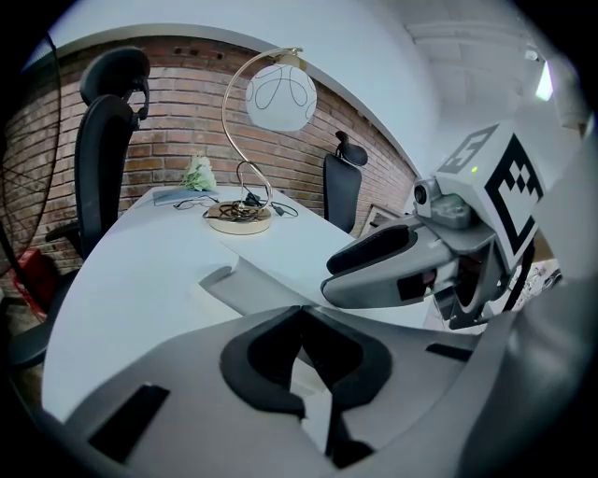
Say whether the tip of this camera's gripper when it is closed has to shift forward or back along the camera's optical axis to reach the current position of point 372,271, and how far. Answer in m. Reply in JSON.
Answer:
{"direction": "back", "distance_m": 0.018}

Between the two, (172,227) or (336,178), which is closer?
(172,227)

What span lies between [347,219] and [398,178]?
1424 millimetres

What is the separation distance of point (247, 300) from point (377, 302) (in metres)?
0.13

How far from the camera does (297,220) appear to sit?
16.27 inches

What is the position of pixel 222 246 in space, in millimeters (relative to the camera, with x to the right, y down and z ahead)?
(-133, 16, 223)

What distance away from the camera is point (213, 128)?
0.47m

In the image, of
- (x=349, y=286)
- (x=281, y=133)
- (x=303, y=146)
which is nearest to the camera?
(x=349, y=286)

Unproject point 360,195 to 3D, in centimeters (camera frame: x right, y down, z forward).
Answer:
(59.9, -42.0, 130.9)

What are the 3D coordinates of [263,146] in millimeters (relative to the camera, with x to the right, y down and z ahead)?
(-188, -474, 639)

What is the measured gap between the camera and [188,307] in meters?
0.12

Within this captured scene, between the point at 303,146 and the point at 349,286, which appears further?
the point at 303,146

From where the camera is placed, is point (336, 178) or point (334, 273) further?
point (336, 178)

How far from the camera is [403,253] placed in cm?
8.7

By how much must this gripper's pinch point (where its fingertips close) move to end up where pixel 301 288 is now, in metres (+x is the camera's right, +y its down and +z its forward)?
(-0.007, 0.016, 0.076)

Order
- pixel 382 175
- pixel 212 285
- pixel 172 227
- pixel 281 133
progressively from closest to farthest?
pixel 212 285
pixel 172 227
pixel 281 133
pixel 382 175

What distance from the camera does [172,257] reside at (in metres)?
0.17

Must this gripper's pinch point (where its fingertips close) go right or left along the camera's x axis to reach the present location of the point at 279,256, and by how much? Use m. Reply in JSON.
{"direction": "left", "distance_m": 0.043}

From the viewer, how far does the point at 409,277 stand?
7.3 cm

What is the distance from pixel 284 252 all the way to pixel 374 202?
1628mm

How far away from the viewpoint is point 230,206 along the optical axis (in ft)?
0.99

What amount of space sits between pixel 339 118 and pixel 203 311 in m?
1.16

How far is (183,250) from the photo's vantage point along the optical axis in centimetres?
18.7

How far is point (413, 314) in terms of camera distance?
16.8cm

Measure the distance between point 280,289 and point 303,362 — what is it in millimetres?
92

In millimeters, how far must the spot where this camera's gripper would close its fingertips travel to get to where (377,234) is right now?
96

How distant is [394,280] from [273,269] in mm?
165
